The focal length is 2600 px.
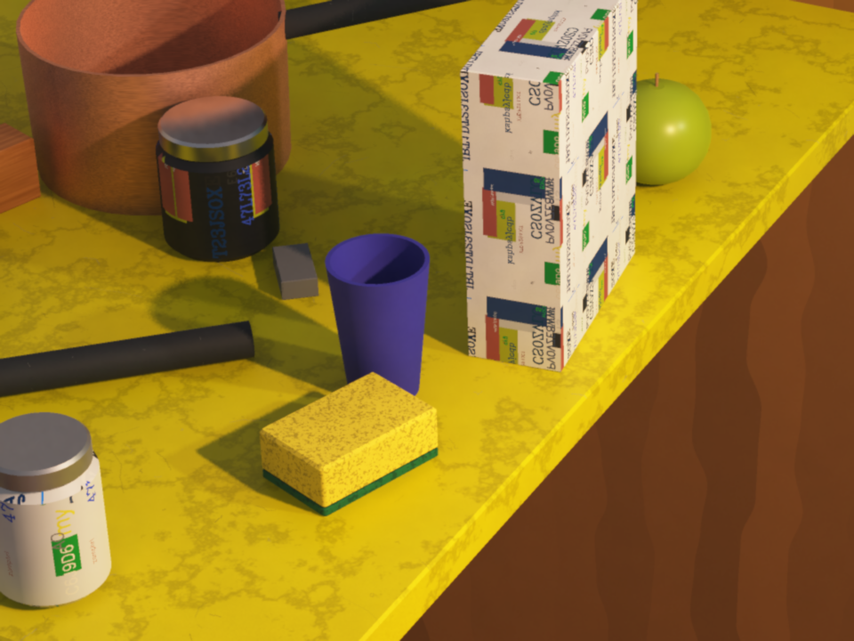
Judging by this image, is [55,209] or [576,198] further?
[55,209]

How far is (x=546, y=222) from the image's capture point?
65.10 inches

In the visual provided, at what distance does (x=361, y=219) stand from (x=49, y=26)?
0.979 ft

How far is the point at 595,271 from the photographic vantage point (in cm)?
174.9

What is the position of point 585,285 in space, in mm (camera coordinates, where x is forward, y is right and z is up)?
(1732, 106, 23)

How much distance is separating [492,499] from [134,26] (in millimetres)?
618

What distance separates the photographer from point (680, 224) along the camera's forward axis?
187.1 cm

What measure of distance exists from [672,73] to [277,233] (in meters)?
0.393

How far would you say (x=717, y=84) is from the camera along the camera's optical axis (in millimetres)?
2058

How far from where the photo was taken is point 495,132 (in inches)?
64.30

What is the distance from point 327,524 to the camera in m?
1.575

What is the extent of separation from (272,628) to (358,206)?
19.39 inches

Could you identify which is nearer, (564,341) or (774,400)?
(564,341)

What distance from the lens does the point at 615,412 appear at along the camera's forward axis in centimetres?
250.1

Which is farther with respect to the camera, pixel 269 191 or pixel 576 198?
pixel 269 191

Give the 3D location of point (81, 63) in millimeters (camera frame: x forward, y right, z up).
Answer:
(2025, -269, 200)

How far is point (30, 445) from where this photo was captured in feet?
4.870
